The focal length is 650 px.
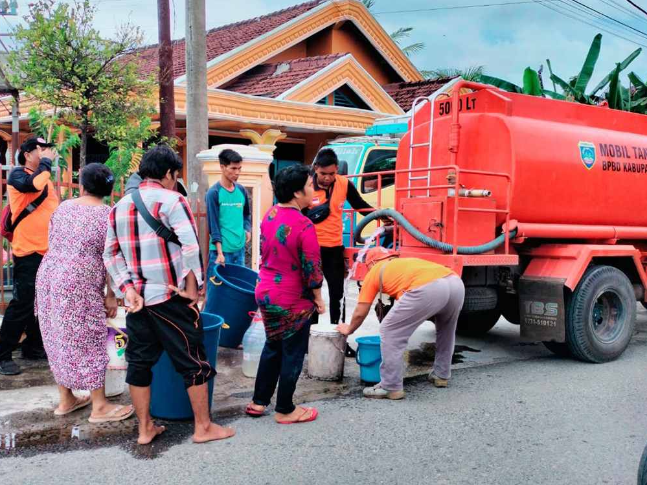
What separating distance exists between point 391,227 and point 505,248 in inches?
50.4

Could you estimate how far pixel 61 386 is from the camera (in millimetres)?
4486

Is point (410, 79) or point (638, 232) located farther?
point (410, 79)

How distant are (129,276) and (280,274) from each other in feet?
3.14

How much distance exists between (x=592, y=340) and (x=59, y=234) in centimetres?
464

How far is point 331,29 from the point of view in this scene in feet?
56.8

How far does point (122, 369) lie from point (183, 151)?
9.60m

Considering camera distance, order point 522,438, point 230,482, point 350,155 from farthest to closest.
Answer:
point 350,155 > point 522,438 > point 230,482

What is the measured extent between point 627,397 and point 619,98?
8112 mm

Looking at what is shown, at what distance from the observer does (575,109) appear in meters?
6.60

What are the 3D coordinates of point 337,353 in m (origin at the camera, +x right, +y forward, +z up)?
(0.12, 5.32, -0.91)

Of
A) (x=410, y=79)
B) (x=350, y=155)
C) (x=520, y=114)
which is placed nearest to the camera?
(x=520, y=114)

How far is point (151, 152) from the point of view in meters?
3.98

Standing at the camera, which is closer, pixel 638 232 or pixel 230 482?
pixel 230 482

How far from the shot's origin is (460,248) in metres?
5.47

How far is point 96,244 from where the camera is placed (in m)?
4.31

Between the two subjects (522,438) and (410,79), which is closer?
(522,438)

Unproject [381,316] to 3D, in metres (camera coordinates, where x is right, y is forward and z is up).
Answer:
(0.54, 5.97, -0.68)

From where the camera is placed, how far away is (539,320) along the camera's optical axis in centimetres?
585

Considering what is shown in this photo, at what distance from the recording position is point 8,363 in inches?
213

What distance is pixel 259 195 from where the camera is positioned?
8.68 m

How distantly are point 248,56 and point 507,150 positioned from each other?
1046 centimetres

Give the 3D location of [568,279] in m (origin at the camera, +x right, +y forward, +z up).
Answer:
(2.21, 5.74, -0.33)
